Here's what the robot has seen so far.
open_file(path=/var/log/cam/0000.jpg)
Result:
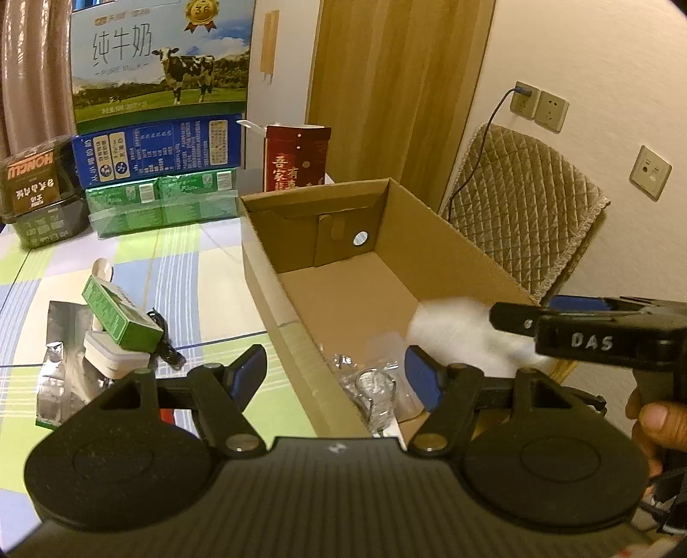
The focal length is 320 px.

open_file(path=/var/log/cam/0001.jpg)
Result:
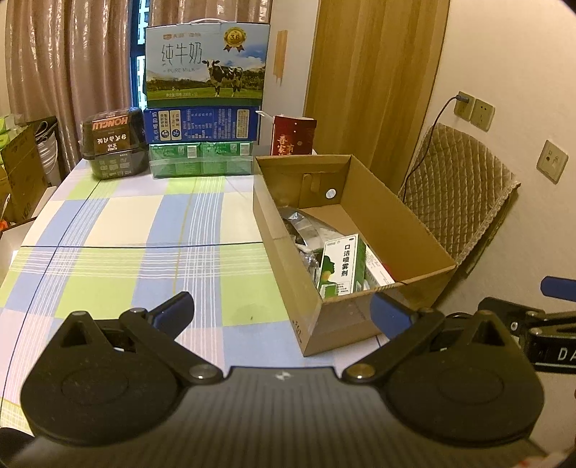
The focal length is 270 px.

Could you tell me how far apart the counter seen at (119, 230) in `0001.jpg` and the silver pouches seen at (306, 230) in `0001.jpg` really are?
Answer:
Around 14.8 inches.
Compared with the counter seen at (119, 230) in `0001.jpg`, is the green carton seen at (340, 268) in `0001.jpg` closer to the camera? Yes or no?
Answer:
yes
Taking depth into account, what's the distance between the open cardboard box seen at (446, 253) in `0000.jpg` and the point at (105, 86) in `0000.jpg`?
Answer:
That's roughly 20.4 inches.
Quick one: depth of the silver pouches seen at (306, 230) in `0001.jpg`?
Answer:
Approximately 17.1 inches.
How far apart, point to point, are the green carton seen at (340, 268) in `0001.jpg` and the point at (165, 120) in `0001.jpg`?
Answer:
Best guess: 20.2 inches.
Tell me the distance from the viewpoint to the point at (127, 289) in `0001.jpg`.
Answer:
Roughly 15.0 inches.
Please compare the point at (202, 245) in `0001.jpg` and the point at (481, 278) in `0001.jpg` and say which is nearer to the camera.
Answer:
It's the point at (202, 245) in `0001.jpg`.
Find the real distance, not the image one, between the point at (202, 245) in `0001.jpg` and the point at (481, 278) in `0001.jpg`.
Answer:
Around 33.3 inches.
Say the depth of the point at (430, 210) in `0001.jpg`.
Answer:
33.0 inches, roughly.
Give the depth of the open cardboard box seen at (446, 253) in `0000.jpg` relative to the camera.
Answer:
14.5 inches from the camera.
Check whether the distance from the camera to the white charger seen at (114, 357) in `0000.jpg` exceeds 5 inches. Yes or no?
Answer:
yes
